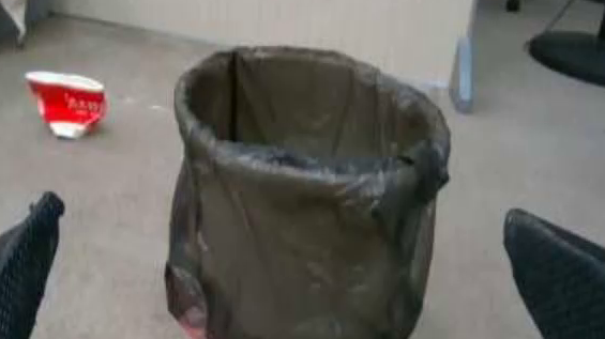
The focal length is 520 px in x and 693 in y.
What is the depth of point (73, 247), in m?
0.72
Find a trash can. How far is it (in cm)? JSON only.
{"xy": [307, 245], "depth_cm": 38.8}
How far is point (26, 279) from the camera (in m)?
0.10
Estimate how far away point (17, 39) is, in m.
1.35
